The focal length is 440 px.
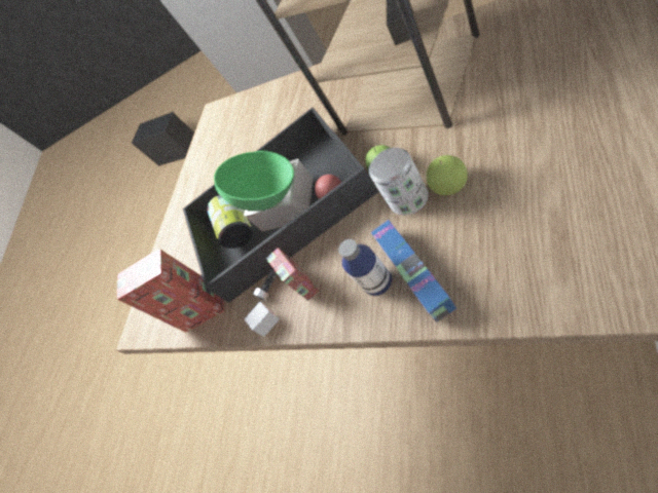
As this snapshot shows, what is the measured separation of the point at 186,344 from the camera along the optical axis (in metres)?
0.913

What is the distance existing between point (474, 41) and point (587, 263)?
576mm

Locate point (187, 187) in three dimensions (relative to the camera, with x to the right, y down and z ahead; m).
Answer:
(-0.382, -0.160, 1.201)

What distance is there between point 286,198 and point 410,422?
3.053ft

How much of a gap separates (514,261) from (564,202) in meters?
0.122

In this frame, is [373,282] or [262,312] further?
[262,312]

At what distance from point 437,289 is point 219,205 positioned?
521mm

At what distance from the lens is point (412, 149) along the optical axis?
889mm

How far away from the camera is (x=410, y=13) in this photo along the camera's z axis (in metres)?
0.681

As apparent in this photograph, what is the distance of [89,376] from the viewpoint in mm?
2355

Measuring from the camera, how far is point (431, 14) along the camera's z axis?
32.39 inches

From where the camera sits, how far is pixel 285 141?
3.324 ft

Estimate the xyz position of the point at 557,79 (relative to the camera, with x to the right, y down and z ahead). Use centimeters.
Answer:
(41.6, -30.4, 80.8)

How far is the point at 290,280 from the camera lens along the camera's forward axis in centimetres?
76.6

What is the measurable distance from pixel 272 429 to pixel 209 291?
1.018m

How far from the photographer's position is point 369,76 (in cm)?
106.2

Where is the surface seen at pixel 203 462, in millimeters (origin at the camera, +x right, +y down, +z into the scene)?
(-503, 865, 1776)

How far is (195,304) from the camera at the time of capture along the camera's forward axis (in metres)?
0.868

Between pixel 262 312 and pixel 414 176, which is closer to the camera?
pixel 414 176

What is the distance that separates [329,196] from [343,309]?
21.2 centimetres

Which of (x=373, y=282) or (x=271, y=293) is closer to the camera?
(x=373, y=282)
